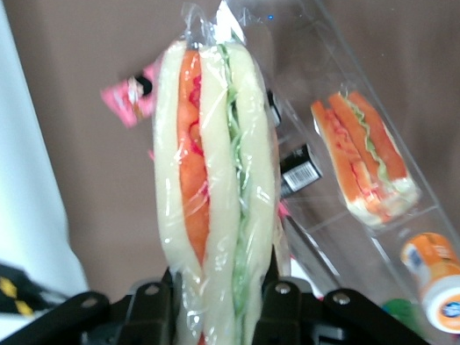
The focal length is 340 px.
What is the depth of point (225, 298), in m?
0.120
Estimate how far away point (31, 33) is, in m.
0.478
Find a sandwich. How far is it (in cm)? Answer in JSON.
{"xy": [379, 190], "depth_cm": 23.9}
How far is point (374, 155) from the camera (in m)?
0.253
